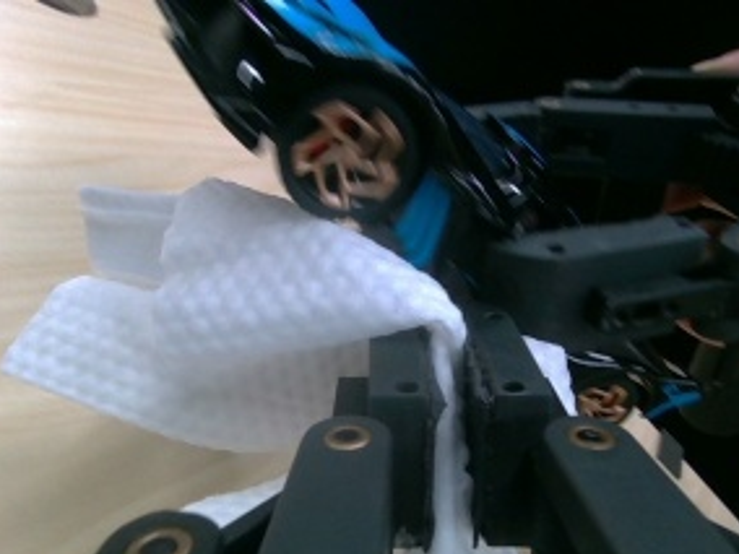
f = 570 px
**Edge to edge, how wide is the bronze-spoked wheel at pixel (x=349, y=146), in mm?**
My estimate is 23 mm.

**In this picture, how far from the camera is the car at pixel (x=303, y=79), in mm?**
83 mm or so.

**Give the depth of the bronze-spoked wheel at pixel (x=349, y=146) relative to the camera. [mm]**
89 mm from the camera.

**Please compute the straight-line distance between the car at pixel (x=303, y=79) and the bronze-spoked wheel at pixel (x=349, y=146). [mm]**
Approximately 12 mm.

